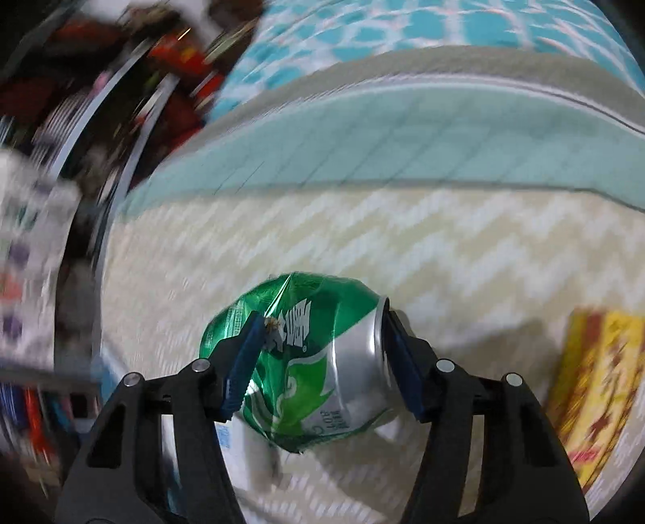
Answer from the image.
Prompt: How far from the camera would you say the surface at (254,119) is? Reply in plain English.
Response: In camera coordinates, the surface at (254,119) has a depth of 0.237 m.

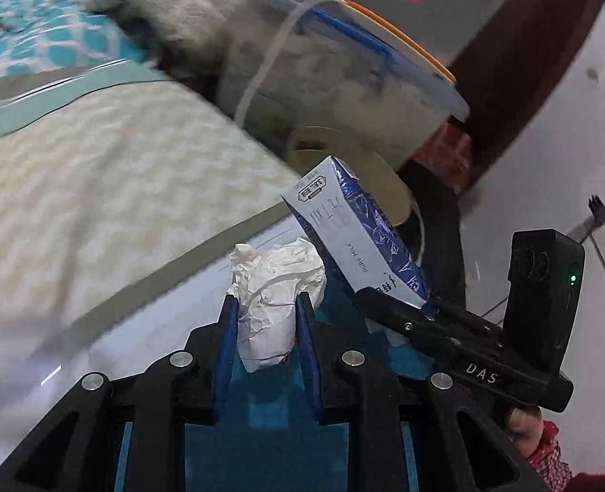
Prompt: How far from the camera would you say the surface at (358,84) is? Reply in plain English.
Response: In camera coordinates, the surface at (358,84) has a depth of 0.423 m.

